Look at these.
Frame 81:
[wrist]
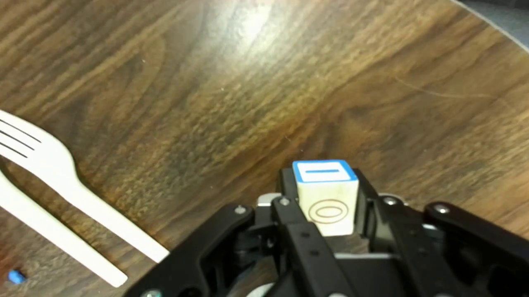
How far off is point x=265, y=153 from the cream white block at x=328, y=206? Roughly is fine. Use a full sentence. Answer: Point x=265, y=153 lies at a distance from the cream white block at x=328, y=206 of about 5 centimeters.
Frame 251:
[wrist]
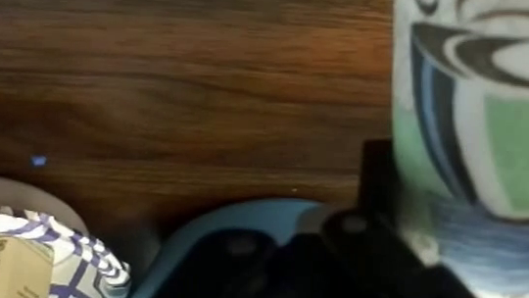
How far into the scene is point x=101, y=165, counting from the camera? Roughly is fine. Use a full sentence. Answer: As far as I can tell, point x=101, y=165 is 36 centimeters from the camera.
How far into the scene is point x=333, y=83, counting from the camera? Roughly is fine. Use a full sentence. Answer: Point x=333, y=83 appears at a camera distance of 32 centimeters.
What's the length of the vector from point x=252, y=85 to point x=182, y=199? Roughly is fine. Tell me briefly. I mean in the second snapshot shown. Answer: Straight-line distance, point x=252, y=85 to point x=182, y=199: 9 centimeters.
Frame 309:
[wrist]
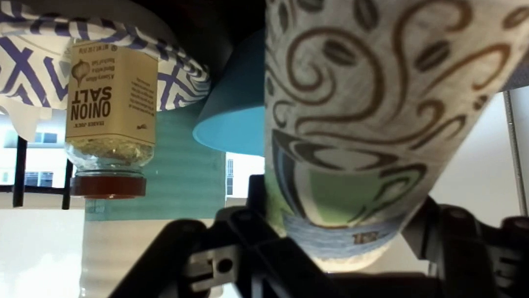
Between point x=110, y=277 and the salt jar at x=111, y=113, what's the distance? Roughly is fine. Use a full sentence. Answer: The Euclidean distance from point x=110, y=277 to the salt jar at x=111, y=113 measures 14 centimeters.
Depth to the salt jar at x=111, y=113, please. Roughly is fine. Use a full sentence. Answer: The distance from the camera to the salt jar at x=111, y=113 is 21 centimeters.
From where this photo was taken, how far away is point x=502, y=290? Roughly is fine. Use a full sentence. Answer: The range from the camera to point x=502, y=290 is 12 centimeters.
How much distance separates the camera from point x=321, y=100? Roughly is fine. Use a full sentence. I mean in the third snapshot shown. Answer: From the lens, point x=321, y=100 is about 8 centimeters away.
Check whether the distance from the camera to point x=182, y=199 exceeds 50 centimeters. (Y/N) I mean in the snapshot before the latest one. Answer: N.
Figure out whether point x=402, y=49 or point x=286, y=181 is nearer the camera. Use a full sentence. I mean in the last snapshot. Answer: Between point x=286, y=181 and point x=402, y=49, the one closer to the camera is point x=402, y=49.
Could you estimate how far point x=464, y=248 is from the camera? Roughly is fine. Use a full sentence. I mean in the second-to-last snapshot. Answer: In camera coordinates, point x=464, y=248 has a depth of 12 centimeters.
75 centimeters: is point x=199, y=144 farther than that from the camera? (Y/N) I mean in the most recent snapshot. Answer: N.
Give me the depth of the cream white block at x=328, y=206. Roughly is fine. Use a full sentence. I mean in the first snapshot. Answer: The cream white block at x=328, y=206 appears at a camera distance of 15 centimeters.
